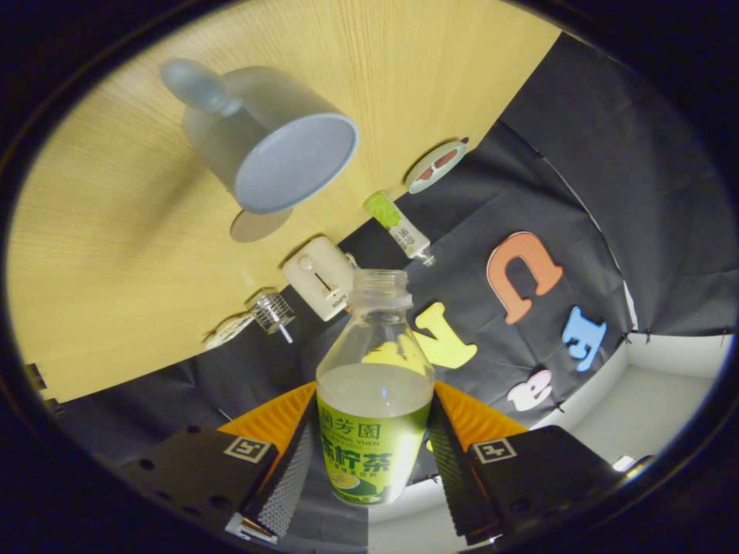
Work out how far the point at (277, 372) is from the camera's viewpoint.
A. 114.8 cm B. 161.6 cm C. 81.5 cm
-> C.
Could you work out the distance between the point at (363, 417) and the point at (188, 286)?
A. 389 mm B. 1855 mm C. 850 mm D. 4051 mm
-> A.
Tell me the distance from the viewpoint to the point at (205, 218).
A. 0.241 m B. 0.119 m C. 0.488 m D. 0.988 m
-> A.
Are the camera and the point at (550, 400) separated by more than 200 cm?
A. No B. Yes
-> A.
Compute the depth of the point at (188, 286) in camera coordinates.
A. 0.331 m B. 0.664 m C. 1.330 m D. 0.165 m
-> A.
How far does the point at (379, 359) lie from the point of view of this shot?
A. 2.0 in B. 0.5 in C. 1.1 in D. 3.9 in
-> D.
